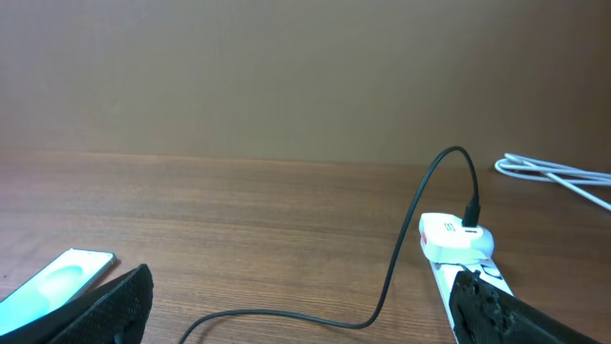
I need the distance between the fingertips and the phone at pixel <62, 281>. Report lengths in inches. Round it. 14 in
